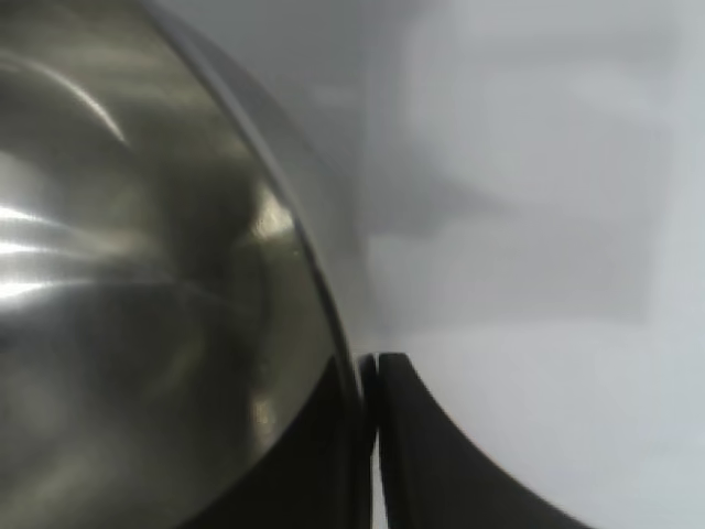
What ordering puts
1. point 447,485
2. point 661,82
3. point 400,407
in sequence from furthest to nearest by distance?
point 661,82 > point 400,407 > point 447,485

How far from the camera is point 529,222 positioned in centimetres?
18.4

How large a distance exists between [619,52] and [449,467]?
0.465 feet

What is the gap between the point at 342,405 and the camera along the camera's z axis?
0.312ft

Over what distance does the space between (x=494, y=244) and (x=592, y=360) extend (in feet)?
0.159

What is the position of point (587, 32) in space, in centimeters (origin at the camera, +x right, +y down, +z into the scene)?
(6.9, -6.5, 17.0)

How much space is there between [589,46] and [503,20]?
27mm

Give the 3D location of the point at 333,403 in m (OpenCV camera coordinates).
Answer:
(-0.004, 0.026, 0.095)

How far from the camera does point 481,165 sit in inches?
7.40

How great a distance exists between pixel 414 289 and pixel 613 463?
0.278 feet

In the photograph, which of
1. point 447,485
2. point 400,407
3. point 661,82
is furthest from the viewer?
point 661,82

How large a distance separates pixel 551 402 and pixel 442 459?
0.125 meters

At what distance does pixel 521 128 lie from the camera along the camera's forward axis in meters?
0.181

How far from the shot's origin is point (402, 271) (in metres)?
0.202

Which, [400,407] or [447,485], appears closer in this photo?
[447,485]

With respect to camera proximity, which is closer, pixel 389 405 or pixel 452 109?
pixel 389 405

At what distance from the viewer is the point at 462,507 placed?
6.6 centimetres

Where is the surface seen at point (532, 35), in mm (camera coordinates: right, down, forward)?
(54, -67, 176)

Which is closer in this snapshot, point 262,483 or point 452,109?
point 262,483

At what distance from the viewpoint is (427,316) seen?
0.202m

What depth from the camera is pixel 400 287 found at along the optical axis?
204 mm

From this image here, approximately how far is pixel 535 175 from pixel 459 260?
0.123 feet

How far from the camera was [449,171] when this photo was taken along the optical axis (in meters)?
0.192
